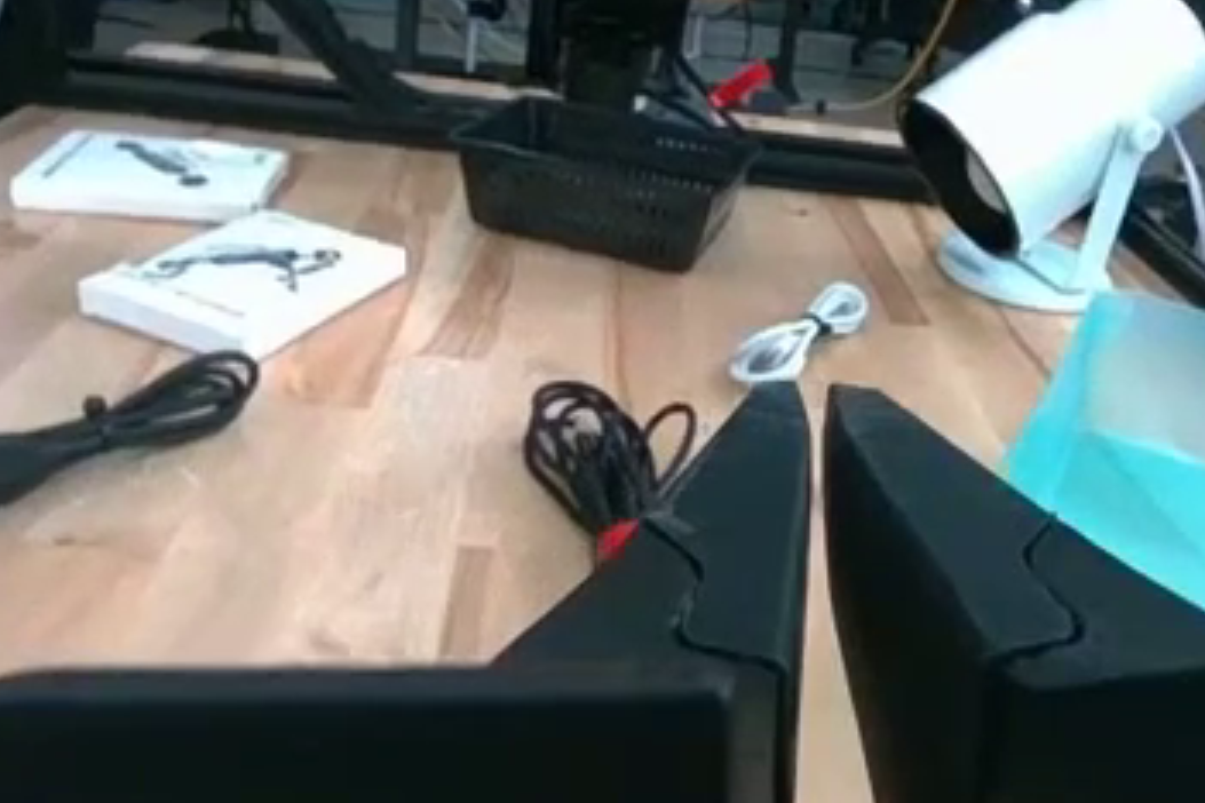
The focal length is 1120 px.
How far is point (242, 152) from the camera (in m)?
0.644
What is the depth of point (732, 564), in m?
0.070
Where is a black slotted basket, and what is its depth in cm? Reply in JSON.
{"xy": [602, 183], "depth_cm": 59.5}
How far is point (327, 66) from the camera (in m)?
0.720
